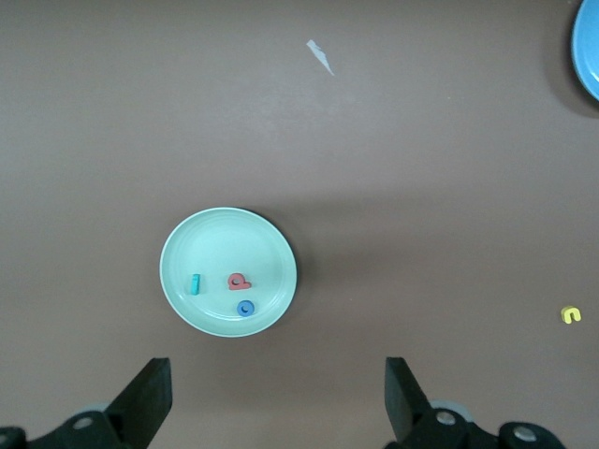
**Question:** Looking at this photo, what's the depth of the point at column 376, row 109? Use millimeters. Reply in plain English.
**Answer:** The depth of the point at column 376, row 109 is 497 millimeters.

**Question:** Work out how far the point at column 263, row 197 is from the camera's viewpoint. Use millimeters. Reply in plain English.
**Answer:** The depth of the point at column 263, row 197 is 526 millimeters.

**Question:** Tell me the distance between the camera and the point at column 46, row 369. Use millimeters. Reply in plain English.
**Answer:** Judging by eye, the point at column 46, row 369 is 592 millimeters from the camera.

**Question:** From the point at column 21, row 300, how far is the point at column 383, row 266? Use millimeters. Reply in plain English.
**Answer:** Taking depth into account, the point at column 21, row 300 and the point at column 383, row 266 are 568 millimeters apart.

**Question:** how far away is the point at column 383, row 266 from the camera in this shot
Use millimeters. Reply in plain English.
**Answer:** The distance between the lens and the point at column 383, row 266 is 545 millimeters.

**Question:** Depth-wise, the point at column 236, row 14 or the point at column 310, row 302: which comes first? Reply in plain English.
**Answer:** For the point at column 236, row 14 versus the point at column 310, row 302, closer to the camera is the point at column 236, row 14.

